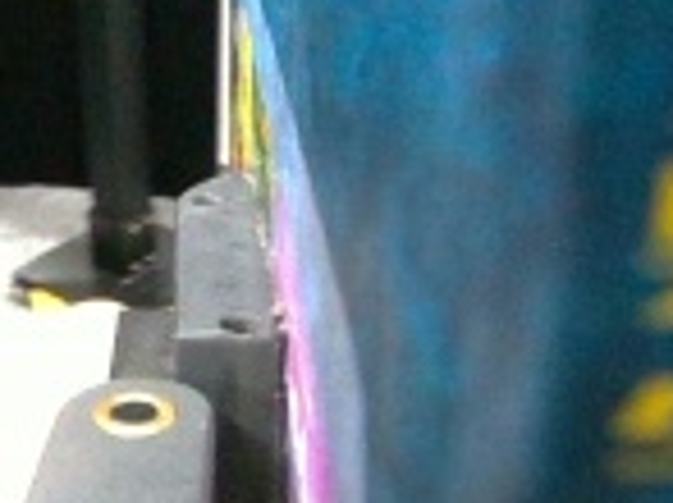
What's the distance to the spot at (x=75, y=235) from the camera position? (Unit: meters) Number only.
1.9
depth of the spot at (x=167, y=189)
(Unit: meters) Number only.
1.7
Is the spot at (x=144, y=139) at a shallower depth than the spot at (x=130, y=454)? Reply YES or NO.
NO
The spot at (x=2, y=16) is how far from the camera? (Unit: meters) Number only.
1.6
